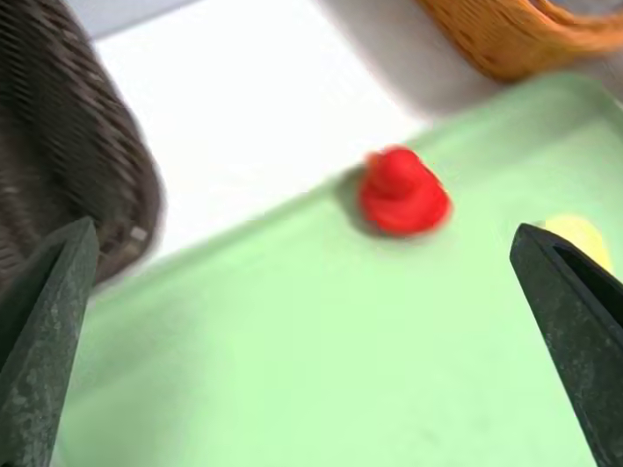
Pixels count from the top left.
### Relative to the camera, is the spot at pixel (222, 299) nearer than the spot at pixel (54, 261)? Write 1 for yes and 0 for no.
0

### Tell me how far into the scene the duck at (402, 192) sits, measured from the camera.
Roughly 30.8 centimetres from the viewpoint.

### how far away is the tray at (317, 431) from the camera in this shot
Somewhere near 27.6 centimetres.

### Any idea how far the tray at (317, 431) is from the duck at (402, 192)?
Estimated: 13.1 centimetres.

